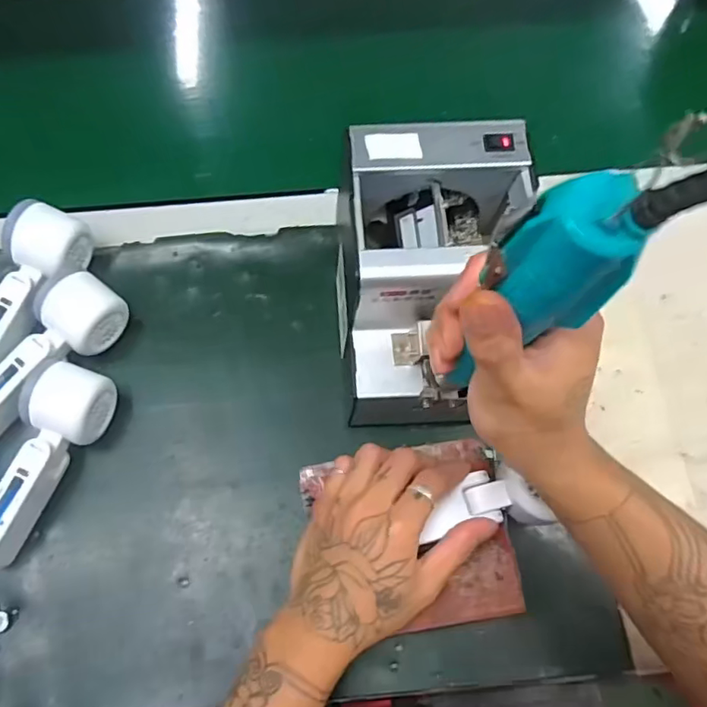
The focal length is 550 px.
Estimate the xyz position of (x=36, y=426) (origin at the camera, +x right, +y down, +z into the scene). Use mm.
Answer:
(-248, 58, 403)

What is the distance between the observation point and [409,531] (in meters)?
0.337

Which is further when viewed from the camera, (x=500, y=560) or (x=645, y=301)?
(x=645, y=301)

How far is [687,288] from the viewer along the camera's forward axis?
548 millimetres

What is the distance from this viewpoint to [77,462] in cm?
42.3

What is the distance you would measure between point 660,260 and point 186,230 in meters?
0.446

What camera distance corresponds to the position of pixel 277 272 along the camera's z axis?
512mm

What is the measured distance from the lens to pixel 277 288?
1.663ft

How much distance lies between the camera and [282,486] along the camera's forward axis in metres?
0.443

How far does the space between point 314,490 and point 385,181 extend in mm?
226

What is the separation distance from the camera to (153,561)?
1.349 feet

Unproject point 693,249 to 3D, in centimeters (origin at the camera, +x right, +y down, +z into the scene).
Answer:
(31.4, -9.1, 56.5)

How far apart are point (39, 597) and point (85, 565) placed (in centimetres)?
4.1

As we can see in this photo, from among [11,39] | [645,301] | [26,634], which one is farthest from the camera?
[11,39]

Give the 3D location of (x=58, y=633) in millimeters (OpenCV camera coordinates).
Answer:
(-228, 217, 381)

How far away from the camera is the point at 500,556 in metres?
0.396

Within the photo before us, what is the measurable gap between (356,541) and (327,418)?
0.152 m

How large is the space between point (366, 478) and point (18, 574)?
28.4 cm

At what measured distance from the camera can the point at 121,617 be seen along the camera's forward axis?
394mm

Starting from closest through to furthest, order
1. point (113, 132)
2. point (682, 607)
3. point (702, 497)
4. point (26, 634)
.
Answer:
point (682, 607) → point (26, 634) → point (702, 497) → point (113, 132)

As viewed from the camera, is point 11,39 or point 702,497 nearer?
point 702,497

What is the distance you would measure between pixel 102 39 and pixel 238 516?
152.6 cm

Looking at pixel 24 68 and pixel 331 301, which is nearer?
pixel 331 301
